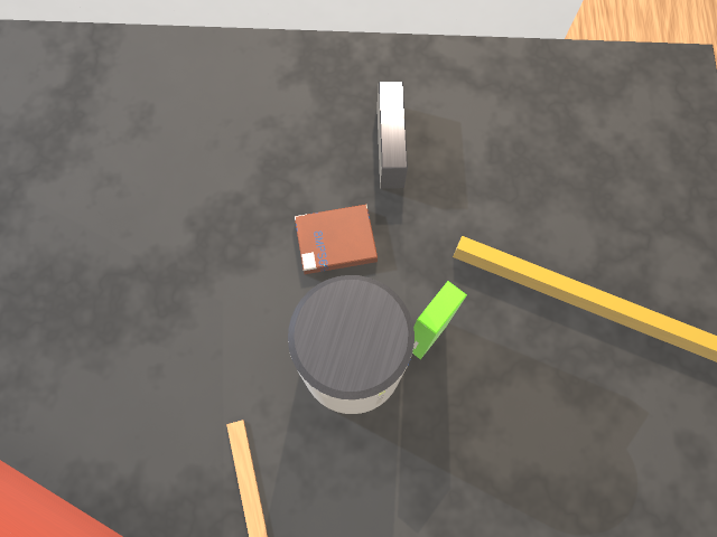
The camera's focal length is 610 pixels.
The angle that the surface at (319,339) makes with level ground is 0 deg.
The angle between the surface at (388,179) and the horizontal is 90 deg.
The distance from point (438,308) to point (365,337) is 5.2 centimeters.
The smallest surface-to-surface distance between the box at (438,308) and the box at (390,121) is 10.9 centimeters.
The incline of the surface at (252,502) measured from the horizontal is 1 deg.
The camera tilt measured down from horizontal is 72 deg.
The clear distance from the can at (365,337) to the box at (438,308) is 0.5 centimeters.
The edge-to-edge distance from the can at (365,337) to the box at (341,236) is 3.8 centimeters.
